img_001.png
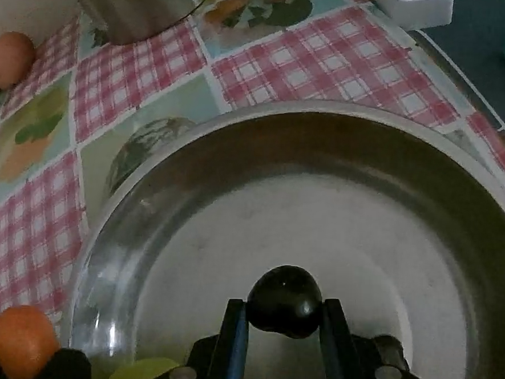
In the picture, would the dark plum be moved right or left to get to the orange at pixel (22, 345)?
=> Left
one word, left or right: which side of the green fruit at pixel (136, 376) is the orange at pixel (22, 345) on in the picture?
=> Left
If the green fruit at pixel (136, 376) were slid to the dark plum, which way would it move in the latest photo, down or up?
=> Up
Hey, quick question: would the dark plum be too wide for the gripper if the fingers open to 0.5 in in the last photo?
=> Yes
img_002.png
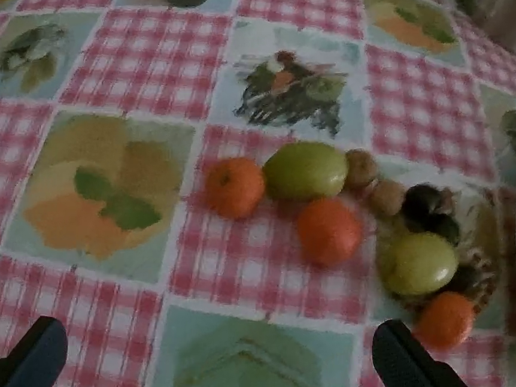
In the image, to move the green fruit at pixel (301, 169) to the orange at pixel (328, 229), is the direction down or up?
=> Down
